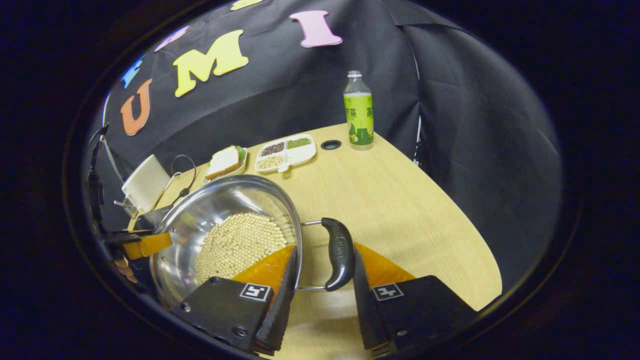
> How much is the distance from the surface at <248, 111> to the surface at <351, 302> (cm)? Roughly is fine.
72
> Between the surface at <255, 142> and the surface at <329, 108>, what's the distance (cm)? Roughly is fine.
36
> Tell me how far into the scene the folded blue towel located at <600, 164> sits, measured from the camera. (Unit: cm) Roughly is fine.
not in view
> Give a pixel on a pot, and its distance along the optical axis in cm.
<200, 220>, 21 cm
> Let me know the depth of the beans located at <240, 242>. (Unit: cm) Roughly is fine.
19
